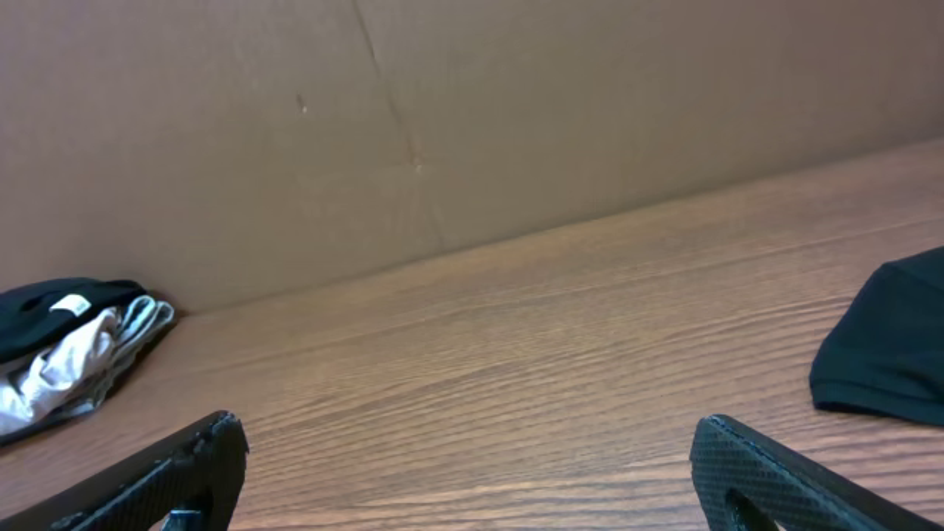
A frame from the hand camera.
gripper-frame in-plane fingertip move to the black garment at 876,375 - right: 24 centimeters and down: 11 centimeters
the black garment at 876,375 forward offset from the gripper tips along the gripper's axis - 16 centimeters
